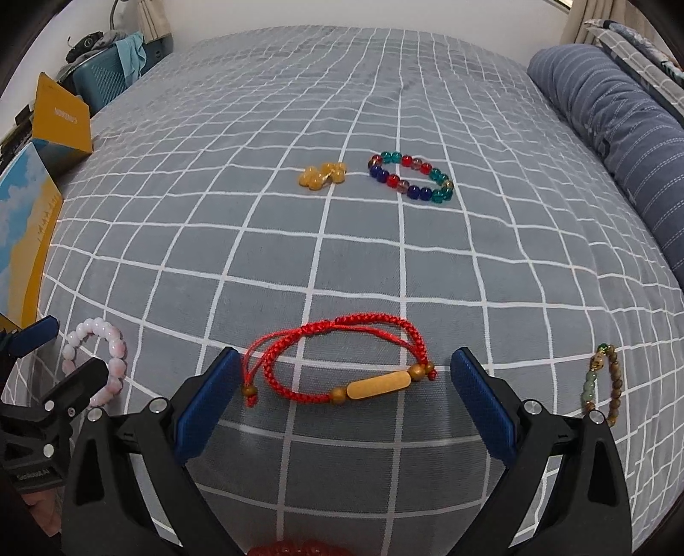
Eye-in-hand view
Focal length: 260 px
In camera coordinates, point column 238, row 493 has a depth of 8 cm.
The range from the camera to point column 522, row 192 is 21 cm.
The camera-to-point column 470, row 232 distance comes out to 17 cm.
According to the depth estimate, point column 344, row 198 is 18 cm from the camera.
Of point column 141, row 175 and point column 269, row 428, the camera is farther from point column 141, row 175.
